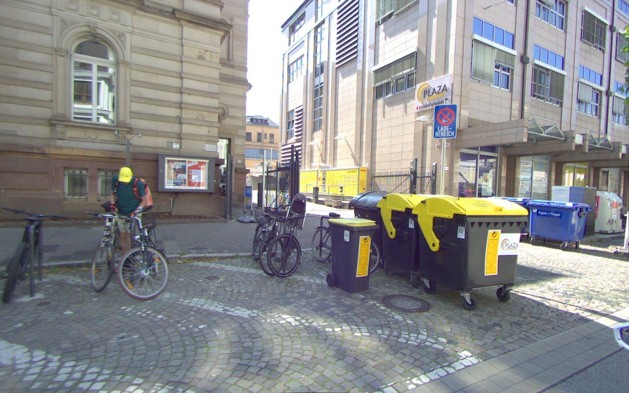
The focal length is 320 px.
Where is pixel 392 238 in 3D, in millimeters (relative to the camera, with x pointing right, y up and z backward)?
(1325, -674, -5659)

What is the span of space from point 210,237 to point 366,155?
14517mm

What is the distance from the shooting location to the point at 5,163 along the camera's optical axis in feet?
28.9

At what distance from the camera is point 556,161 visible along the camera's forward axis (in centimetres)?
2157

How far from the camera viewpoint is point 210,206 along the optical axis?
11298 mm

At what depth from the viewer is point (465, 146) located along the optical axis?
1730cm

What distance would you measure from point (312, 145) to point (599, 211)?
19273mm

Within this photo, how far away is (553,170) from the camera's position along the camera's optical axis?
846 inches

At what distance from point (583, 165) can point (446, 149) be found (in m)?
15.0

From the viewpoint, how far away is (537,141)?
54.0 ft

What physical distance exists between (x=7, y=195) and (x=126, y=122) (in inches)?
141

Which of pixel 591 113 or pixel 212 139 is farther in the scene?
pixel 591 113

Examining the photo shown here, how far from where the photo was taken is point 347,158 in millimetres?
22637

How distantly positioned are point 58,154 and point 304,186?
1847 cm

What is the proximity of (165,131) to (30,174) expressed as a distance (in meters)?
3.75

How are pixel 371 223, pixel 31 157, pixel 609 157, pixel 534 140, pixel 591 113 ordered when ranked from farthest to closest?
pixel 591 113 → pixel 609 157 → pixel 534 140 → pixel 31 157 → pixel 371 223

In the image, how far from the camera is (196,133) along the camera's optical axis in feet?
36.8

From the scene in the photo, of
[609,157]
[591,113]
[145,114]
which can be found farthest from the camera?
[591,113]

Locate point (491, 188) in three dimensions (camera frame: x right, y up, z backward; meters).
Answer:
(9.94, 0.59, -18.37)

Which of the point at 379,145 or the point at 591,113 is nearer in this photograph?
the point at 379,145

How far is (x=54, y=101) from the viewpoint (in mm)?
9311

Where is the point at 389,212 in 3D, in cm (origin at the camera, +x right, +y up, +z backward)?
(127, -23, -568)

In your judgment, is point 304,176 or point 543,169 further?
point 304,176
